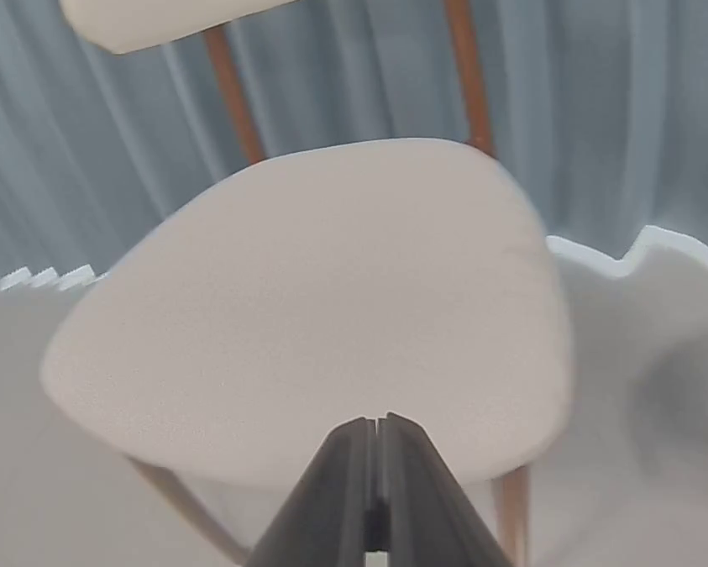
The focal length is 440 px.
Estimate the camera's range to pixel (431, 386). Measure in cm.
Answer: about 22.8 cm
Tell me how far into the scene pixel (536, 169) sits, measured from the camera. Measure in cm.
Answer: about 71.2 cm
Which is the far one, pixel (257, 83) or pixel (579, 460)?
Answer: pixel (257, 83)
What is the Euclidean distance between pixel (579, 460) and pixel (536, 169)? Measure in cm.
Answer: about 48.0 cm
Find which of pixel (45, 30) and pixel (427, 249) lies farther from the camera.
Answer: pixel (45, 30)
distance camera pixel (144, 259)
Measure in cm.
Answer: about 38.8 cm
